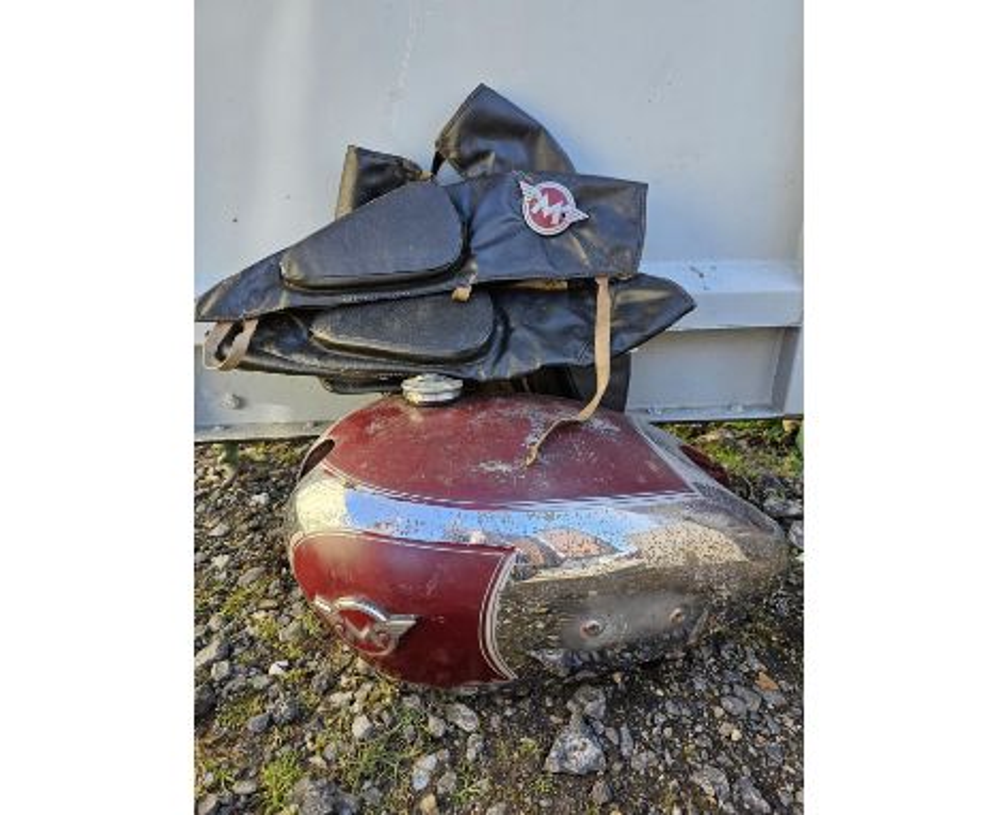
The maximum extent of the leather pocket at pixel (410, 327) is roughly 0.7 ft.
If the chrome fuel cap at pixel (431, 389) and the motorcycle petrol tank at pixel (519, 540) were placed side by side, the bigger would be the motorcycle petrol tank.
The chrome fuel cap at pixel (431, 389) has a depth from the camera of 4.2 ft.
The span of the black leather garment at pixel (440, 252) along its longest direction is 1.7 ft.
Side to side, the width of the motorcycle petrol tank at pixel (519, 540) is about 1.0 ft.
